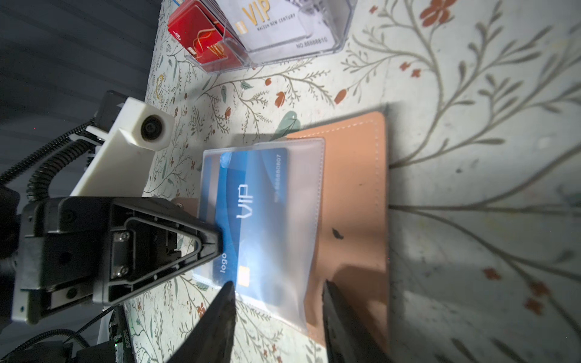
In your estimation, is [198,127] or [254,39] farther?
[198,127]

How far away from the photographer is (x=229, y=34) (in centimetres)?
17.4

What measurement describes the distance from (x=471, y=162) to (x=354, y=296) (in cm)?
6.8

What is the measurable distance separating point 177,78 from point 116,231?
296 mm

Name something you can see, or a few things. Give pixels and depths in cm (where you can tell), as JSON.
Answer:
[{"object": "tan cover", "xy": [352, 188], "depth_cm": 9.6}, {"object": "clear acrylic box", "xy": [282, 31]}, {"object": "blue credit card", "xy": [251, 201], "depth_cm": 12.8}]

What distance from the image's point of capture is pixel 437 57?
0.087m

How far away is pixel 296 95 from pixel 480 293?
13.0 cm

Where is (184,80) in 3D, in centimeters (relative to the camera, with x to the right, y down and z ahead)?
(-15.2, -14.3, 32.4)

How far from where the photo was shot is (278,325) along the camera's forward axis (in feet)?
0.426

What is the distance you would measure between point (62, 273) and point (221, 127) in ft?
0.513

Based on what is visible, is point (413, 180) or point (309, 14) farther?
point (309, 14)

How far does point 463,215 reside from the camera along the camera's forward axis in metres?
0.075

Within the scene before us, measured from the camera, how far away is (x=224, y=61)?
0.674 ft

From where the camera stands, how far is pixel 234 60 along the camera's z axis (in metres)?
0.196

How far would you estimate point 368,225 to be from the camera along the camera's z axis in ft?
0.294

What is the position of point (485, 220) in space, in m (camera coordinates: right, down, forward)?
(0.072, 0.014, 0.071)

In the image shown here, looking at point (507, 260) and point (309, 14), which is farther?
point (309, 14)

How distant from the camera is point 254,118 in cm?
17.7
